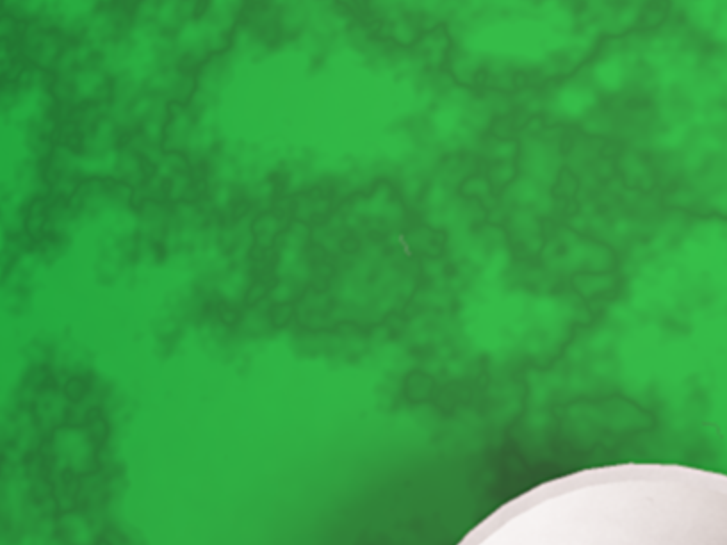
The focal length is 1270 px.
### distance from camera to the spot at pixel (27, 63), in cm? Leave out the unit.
31.5

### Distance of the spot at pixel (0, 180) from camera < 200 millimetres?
No.

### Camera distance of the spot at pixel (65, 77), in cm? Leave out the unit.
31.1

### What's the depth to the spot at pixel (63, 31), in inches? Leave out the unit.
12.4

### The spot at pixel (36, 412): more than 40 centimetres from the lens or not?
No.

